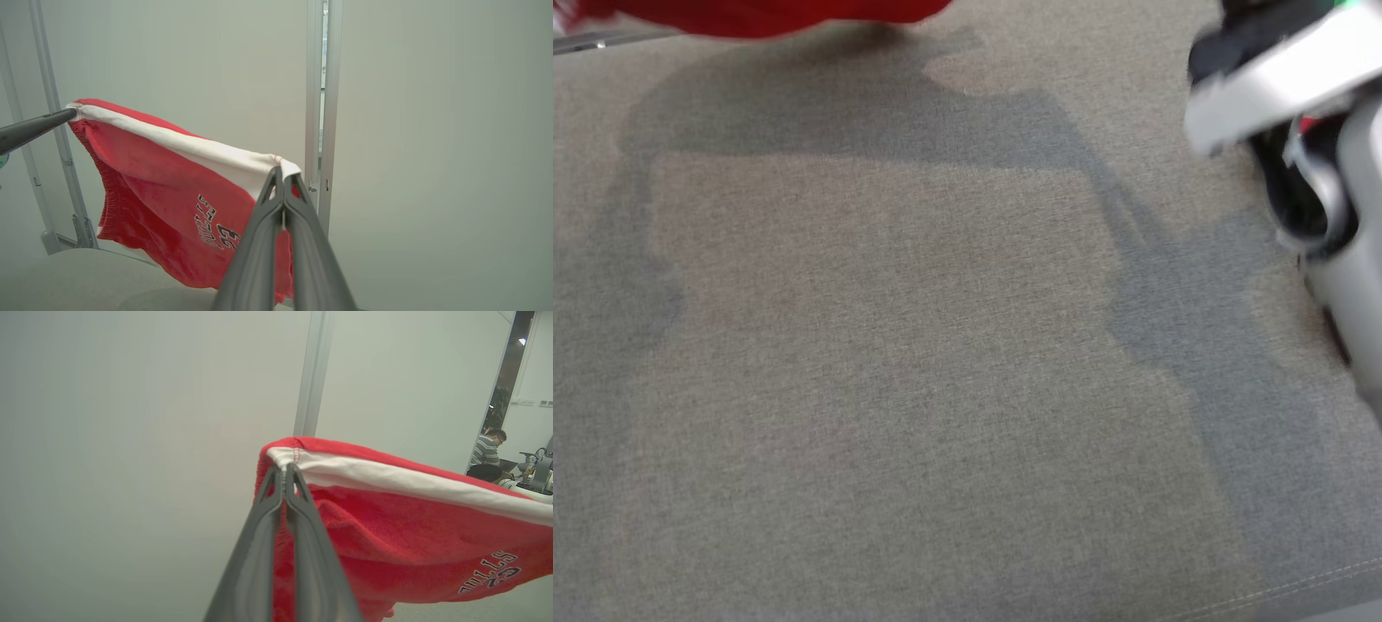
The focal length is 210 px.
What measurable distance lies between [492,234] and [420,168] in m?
0.225

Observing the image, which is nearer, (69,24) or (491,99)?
(491,99)

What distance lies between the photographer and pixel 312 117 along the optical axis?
53.7 centimetres

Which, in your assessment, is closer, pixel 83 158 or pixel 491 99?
pixel 491 99

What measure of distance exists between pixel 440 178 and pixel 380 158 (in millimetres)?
137

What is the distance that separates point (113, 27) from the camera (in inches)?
25.17

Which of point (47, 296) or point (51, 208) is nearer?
point (47, 296)

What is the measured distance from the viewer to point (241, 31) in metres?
0.533

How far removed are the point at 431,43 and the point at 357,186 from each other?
35.5 cm

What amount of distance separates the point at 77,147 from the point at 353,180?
1000 millimetres

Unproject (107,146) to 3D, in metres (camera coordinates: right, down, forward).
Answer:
(-0.156, -0.008, 0.193)

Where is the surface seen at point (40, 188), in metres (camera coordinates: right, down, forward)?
(-0.840, 0.120, 0.720)

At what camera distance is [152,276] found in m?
0.390

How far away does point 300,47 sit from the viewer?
50.3 centimetres

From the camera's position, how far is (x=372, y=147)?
0.513m

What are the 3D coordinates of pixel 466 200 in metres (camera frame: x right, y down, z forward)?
(0.439, 0.105, 0.471)

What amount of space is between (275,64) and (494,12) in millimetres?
455

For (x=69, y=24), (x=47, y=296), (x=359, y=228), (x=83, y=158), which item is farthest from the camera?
(x=83, y=158)

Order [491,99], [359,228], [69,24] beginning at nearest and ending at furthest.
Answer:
[491,99] → [359,228] → [69,24]

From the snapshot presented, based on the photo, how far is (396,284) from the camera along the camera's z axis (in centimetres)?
56.6

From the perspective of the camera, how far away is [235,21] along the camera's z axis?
0.532 meters

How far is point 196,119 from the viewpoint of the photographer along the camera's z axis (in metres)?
0.630

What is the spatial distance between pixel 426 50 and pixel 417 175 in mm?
275
